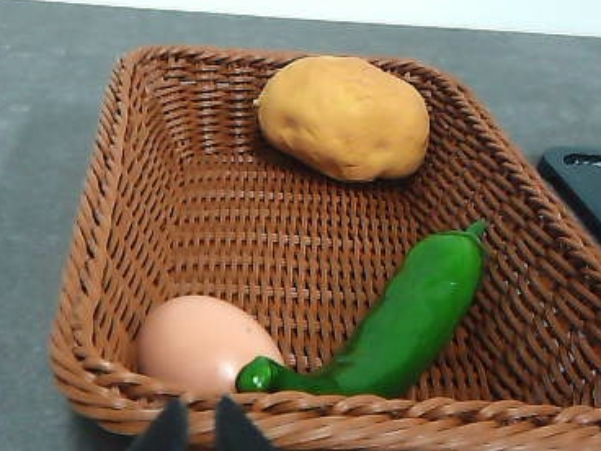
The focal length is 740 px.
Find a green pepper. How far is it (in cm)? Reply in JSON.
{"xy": [402, 321], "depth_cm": 27.3}
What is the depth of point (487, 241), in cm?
32.7
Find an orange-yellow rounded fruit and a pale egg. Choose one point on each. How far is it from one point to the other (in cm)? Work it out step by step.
Orange-yellow rounded fruit: pixel (343, 116), depth ~ 37.7 cm
Pale egg: pixel (206, 347), depth ~ 24.1 cm
Offset in the image plane ~ 12.1 cm
Depth offset = 37.7 - 24.1 = 13.6 cm
Total distance = sqrt(offset in the image plane**2 + depth offset**2) = sqrt(12.1**2 + 13.6**2) = 18.2 cm
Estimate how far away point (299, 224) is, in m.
0.379
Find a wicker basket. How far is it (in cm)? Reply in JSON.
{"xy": [155, 175], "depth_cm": 37.2}
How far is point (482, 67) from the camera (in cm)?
63.9
